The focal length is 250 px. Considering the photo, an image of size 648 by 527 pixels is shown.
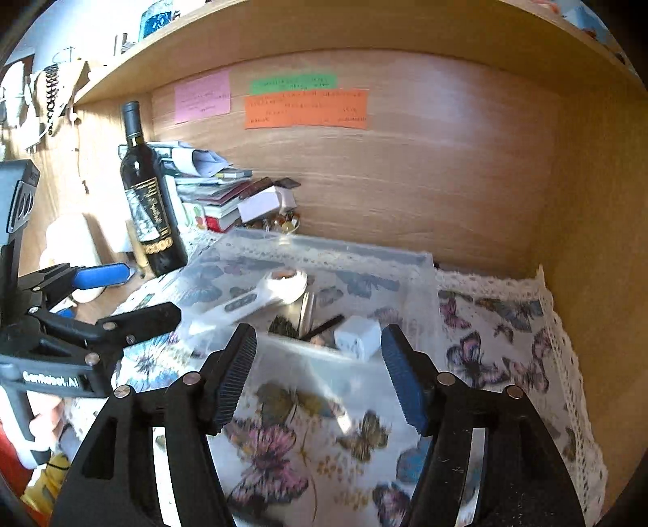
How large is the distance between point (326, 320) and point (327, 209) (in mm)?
211

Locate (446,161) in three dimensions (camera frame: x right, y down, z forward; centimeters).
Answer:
(19.0, -16.0, 31.3)

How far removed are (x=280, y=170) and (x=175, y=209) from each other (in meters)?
0.19

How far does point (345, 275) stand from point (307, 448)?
23.6 centimetres

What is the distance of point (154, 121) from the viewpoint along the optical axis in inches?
15.88

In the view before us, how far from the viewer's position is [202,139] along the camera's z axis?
0.41 metres

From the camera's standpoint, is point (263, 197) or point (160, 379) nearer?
point (160, 379)

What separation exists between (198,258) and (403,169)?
354 mm

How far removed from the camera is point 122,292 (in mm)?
330

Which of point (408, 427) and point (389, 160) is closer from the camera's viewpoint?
point (408, 427)

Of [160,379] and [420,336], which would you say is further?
[420,336]

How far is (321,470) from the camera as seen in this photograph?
0.15 m

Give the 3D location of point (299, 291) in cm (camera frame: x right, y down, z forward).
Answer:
(-2.3, 2.6, 29.6)

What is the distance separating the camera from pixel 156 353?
229 millimetres

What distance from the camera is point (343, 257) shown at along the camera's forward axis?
1.139ft

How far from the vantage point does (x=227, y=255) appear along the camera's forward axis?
0.37 meters

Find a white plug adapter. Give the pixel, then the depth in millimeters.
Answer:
(357, 336), 218 millimeters

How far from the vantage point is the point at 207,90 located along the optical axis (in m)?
0.34

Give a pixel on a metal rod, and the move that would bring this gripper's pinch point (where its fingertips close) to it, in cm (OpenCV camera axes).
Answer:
(306,310), offset (-1.6, 1.2, 16.7)

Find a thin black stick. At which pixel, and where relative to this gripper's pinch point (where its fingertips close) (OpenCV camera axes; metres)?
(324, 326), offset (0.005, 0.026, 0.139)
